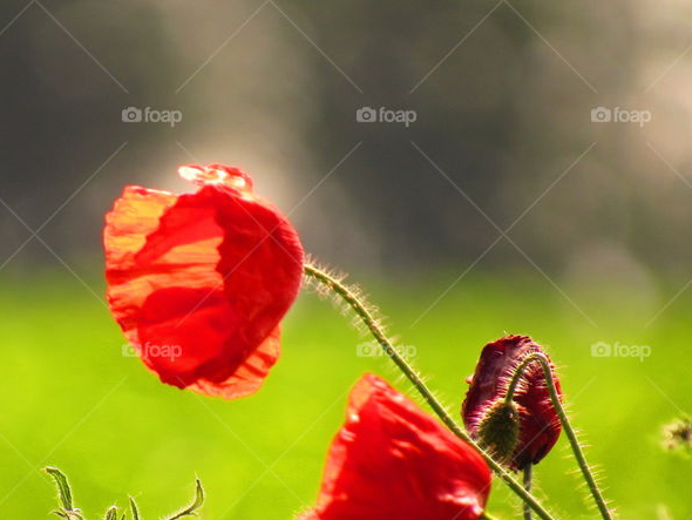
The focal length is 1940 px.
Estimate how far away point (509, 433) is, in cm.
48.0
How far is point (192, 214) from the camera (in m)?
0.48
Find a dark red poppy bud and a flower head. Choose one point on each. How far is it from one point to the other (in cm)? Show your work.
Dark red poppy bud: at (523, 398), depth ≈ 49.4 cm
Flower head: at (203, 279), depth ≈ 48.5 cm
Gap across the image ≈ 8.7 cm
Depth gap = 49.4 - 48.5 = 0.9 cm
Straight-line distance = sqrt(gap across the image^2 + depth gap^2) = sqrt(8.7^2 + 0.9^2) = 8.7 cm
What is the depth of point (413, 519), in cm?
40.5
